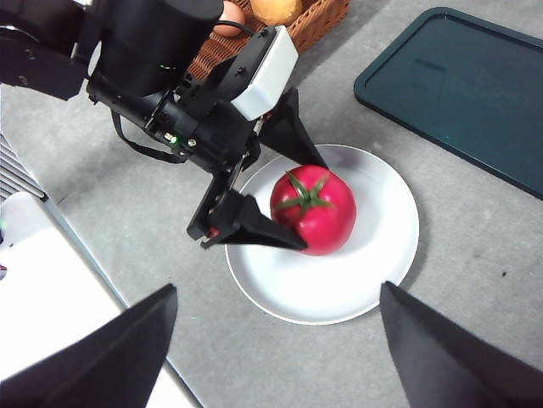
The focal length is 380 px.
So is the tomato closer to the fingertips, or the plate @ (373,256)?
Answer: The tomato.
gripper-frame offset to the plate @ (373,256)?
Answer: Right: 8.7 cm / down: 10.0 cm / forward: 20.4 cm.
